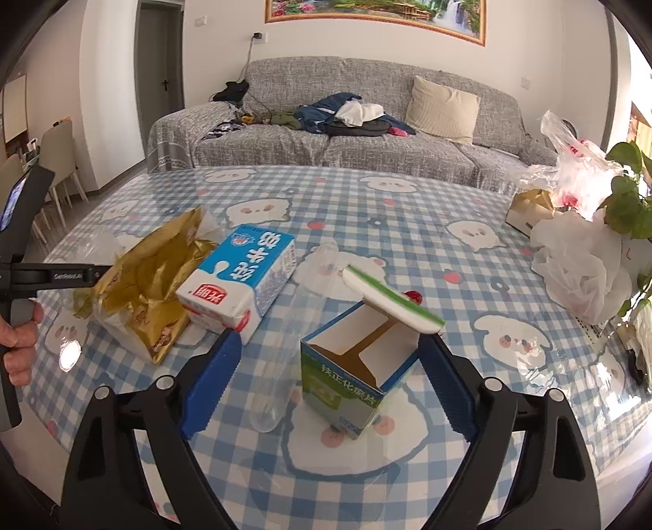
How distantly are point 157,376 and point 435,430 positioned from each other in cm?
22.8

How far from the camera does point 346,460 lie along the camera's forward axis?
13.1 centimetres

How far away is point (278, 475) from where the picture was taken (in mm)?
119

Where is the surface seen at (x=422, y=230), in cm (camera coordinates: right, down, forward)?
(13.1, -5.1, 34.6)

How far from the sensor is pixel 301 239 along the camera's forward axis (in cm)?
31.4

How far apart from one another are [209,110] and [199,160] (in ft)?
1.177

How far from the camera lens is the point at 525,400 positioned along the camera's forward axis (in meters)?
0.058

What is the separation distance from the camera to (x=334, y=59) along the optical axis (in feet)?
3.944

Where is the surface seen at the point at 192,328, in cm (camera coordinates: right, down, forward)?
(-13.1, 5.9, 20.3)

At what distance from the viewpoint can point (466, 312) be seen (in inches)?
9.17

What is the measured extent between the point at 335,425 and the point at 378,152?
97.9 centimetres

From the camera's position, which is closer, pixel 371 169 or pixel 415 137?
pixel 371 169

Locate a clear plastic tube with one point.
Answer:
(294, 338)

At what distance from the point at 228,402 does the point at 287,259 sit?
0.142 metres

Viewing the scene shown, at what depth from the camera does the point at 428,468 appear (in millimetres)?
123

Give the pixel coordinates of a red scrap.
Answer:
[414,296]

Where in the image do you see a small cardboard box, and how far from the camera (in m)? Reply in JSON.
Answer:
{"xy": [530, 208], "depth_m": 0.343}

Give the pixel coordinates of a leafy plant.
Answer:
(628, 204)

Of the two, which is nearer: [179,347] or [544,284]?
[179,347]

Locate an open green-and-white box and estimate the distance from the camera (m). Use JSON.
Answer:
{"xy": [346, 379], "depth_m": 0.111}

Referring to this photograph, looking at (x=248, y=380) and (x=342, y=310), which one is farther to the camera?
(x=342, y=310)

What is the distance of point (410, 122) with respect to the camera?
1.259 meters

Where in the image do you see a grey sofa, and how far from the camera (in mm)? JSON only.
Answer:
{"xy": [367, 151], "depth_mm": 928}
